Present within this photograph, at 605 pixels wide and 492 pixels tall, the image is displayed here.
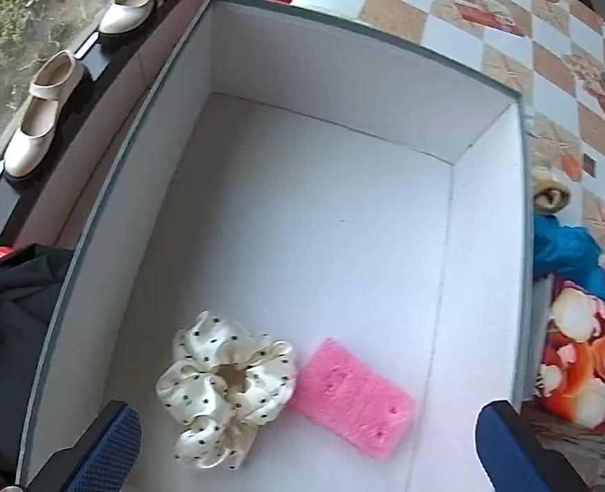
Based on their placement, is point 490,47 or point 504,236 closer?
point 504,236

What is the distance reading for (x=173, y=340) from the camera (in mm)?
225

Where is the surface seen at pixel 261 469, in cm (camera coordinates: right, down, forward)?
(-2.4, 13.0, 22.6)

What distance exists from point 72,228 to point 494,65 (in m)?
0.777

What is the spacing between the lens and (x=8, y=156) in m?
0.591

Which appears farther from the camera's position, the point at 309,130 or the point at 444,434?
the point at 309,130

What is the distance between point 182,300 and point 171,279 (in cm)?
1.5

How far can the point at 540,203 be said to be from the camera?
0.905 feet

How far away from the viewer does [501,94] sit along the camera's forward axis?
243mm

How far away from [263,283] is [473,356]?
13.4cm

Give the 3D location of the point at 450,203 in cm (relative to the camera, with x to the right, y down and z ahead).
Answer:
(11.2, -3.4, 31.3)

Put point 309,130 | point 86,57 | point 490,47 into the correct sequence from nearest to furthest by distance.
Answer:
point 309,130
point 490,47
point 86,57

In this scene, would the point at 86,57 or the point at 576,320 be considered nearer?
the point at 576,320

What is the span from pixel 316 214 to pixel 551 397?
192mm

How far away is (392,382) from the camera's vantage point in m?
0.260

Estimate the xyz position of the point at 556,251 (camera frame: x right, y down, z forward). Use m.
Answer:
(0.165, 0.000, 0.244)

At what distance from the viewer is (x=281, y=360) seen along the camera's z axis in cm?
22.4

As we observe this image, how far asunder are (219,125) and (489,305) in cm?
21.8

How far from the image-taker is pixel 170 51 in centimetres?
95.6

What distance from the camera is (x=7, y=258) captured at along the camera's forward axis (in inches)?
16.85

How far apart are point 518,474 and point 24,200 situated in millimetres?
762

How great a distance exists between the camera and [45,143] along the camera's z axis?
0.613m

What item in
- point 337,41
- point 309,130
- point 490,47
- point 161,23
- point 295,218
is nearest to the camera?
point 337,41
